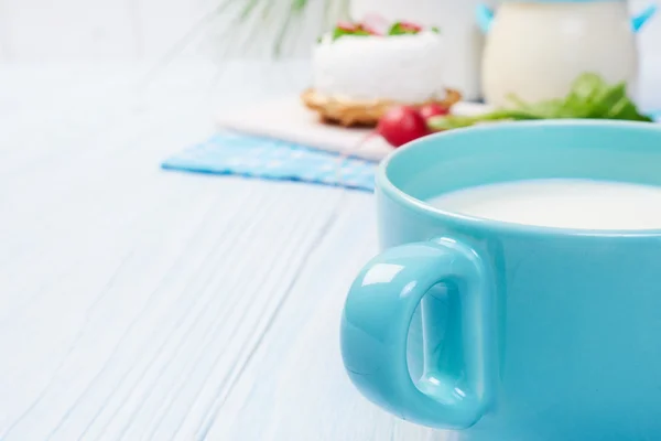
> Need to know the nearer one: the mug handle seen at (393, 320) or the blue checkered napkin.
the mug handle
> Please tell me the depth of the red radish seen at (402, 126) as seen from the camera. Use inches.
36.2 inches
> Along the viewing direction, how far away is the green herb seen at (571, 106) in inches?
33.6 inches
> Depth check: which is nearer the camera, the surface at (469, 264) or the white cheese round?
the surface at (469, 264)
